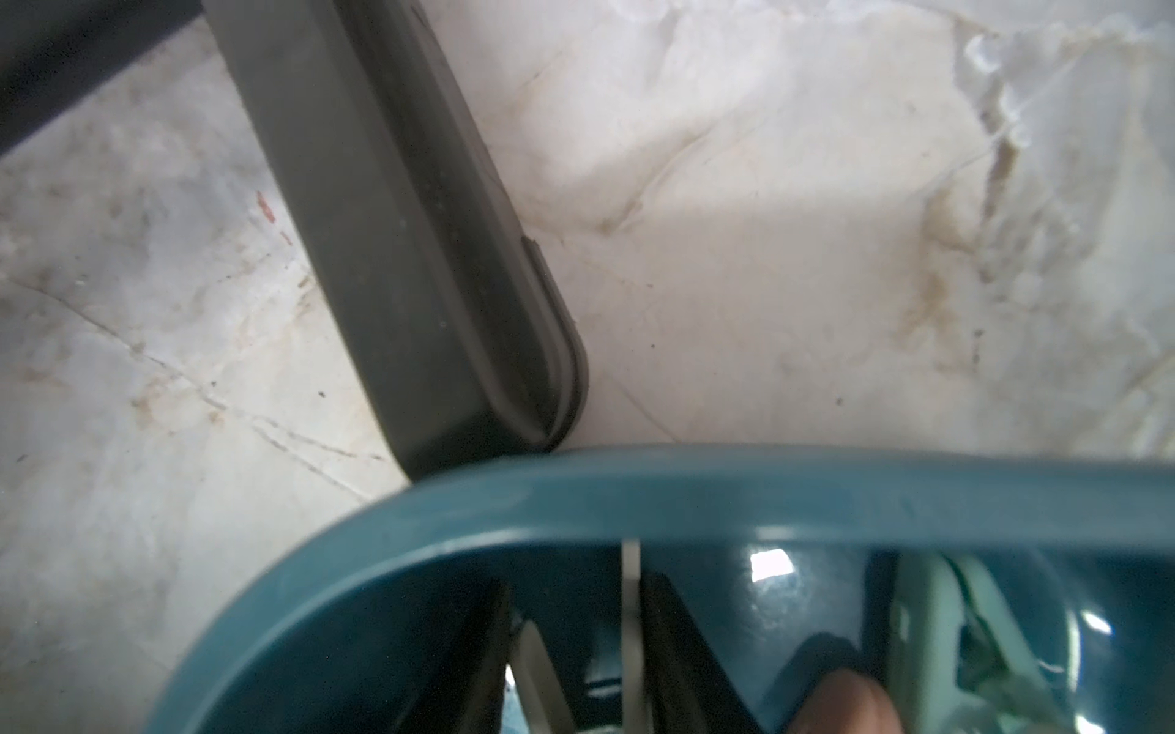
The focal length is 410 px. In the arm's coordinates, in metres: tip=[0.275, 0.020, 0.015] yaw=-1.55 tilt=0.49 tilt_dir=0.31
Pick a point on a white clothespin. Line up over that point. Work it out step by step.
White clothespin: at (631, 610)
Spot straight below the gripper: (582, 596)
Offset right in the picture ≈ 0.012 m
Offset up in the picture ≈ 0.001 m
Picture right, in the arm's axes = (cos(yaw), sin(yaw)) = (cos(-1.55), sin(-1.55)) = (0.021, -1.000)
Picture up, in the arm's axes = (-sin(yaw), cos(yaw)) = (1.000, 0.021)
Move = offset right × picture right + offset up × picture up = 0.012 × (0.021, -1.000) + 0.001 × (1.000, 0.021) = (0.001, -0.012) m
New position = tip + move = (0.275, 0.020) + (0.001, -0.012) = (0.276, 0.008) m
Length of the move = √(0.001² + (-0.012)²) = 0.012 m
Lined up already (within 0.02 m)? 0.012 < 0.02, so yes
